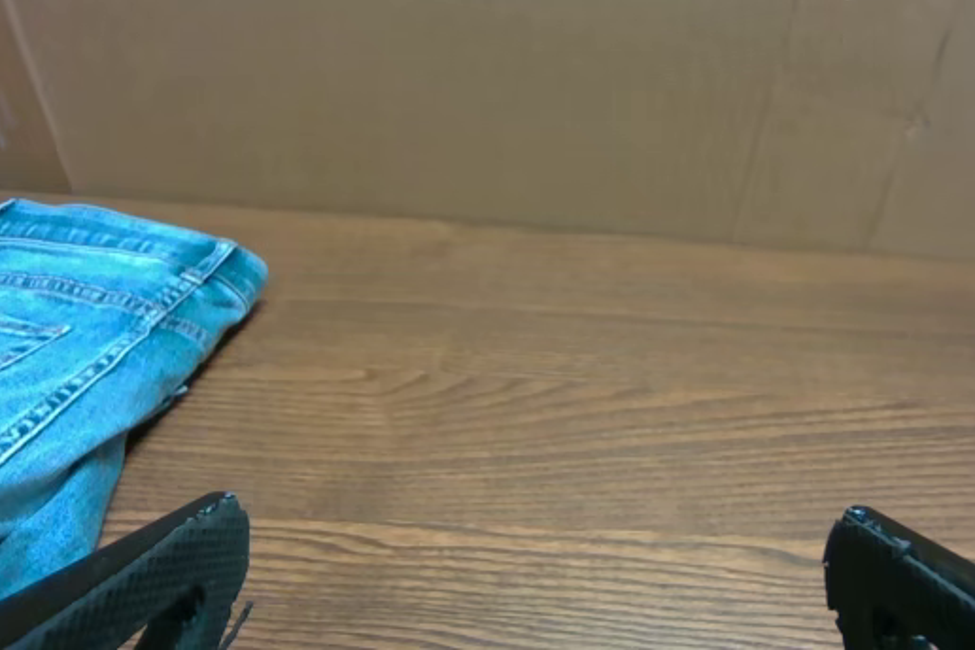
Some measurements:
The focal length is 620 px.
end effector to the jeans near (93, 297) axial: 0.25 m
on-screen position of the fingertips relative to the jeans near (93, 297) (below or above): below
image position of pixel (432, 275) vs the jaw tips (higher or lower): higher
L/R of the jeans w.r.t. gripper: left
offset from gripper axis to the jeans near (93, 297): 0.26 m left, 0.08 m down
